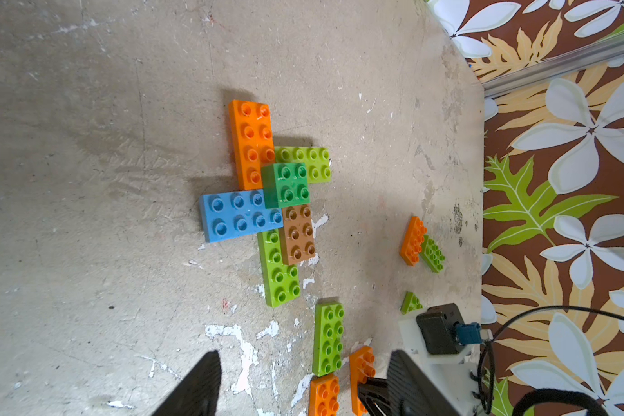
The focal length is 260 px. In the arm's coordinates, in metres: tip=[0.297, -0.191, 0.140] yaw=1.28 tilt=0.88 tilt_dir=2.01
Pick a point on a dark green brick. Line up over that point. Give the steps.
Dark green brick: at (286, 184)
Where the gripper would land: (189, 301)
Error right in the image ≈ 0.056 m
Error up in the image ≈ 0.081 m
Image right, in the arm's axes = (cos(yaw), sin(yaw)) = (cos(1.28), sin(1.28)) = (0.287, 0.958)
Image up, in the arm's axes = (-sin(yaw), cos(yaw)) = (-0.958, 0.287)
Move = error right × image right + error up × image up = 0.056 × (0.287, 0.958) + 0.081 × (-0.958, 0.287) = (-0.062, 0.077) m
Target = tip + move = (0.297, -0.191) + (-0.062, 0.077) = (0.235, -0.114) m
Length of the move = √((-0.062)² + 0.077²) = 0.099 m
Already lined up (within 0.02 m)? 0.099 ≥ 0.02, so no
